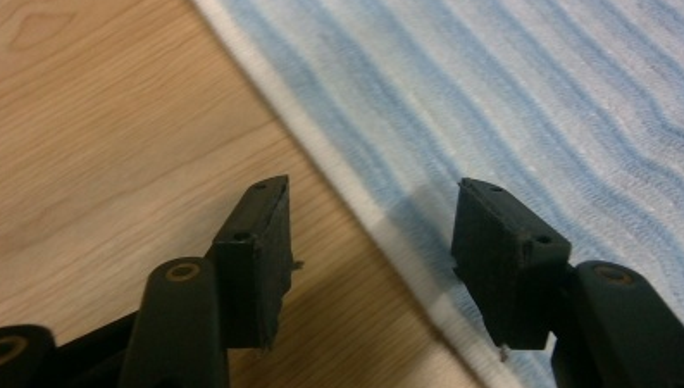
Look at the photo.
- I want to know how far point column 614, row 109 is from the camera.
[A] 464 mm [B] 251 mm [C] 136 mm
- C
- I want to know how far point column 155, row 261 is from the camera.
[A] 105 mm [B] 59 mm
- A
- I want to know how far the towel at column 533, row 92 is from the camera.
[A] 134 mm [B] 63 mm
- A
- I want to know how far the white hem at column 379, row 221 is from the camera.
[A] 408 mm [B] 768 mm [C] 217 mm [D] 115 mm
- D
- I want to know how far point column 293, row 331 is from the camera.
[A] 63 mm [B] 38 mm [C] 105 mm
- C
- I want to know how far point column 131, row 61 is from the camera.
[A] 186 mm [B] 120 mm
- B
